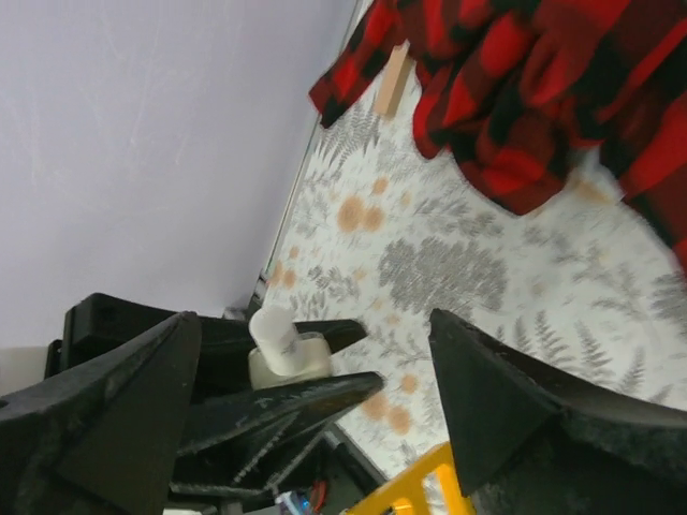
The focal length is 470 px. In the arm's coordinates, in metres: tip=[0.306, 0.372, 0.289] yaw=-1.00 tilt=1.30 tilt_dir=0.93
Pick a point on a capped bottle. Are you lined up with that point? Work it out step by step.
Capped bottle: pixel (286, 349)
Where the gripper would land if lowered vertically: (635, 349)
Offset right in the picture ≈ -0.030 m
Offset up in the picture ≈ -0.008 m
Picture right, in the arm's axes = (cos(yaw), sin(yaw)) = (cos(-1.00), sin(-1.00)) = (0.540, -0.841)
Picture up, in the arm's axes = (-sin(yaw), cos(yaw)) = (0.841, 0.540)
Move = offset right · picture right + offset up · picture up = -0.030 · (0.540, -0.841) + (-0.008) · (0.841, 0.540) = (-0.023, 0.021) m
Goal = tip + move = (0.306, 0.372) + (-0.023, 0.021) = (0.283, 0.393) m
Length of the move = √((-0.023)² + 0.021²) = 0.031 m
Lined up (within 0.02 m)? 0.031 ≥ 0.02, so no
